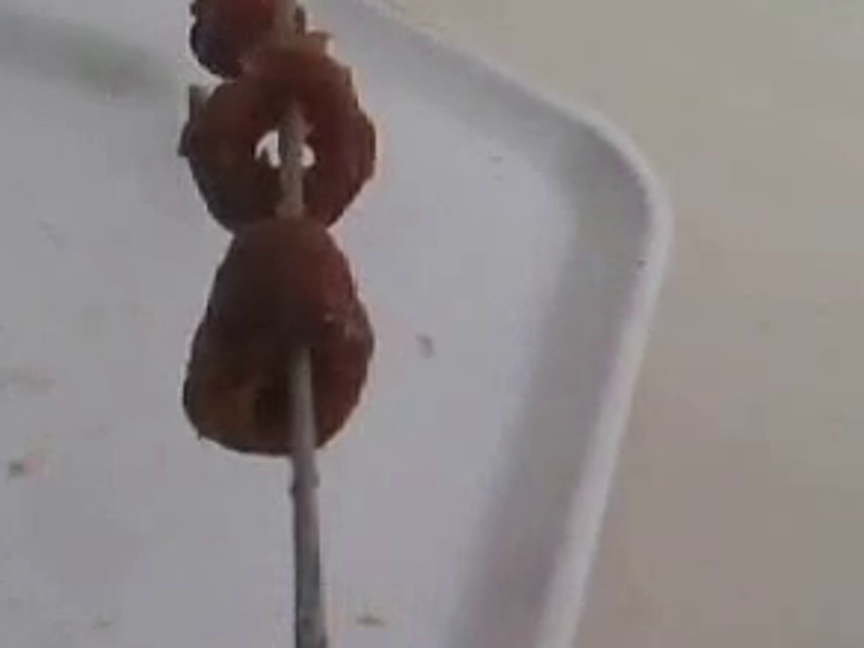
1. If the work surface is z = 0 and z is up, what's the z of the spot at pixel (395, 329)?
0 centimetres.
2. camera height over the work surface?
21 centimetres.
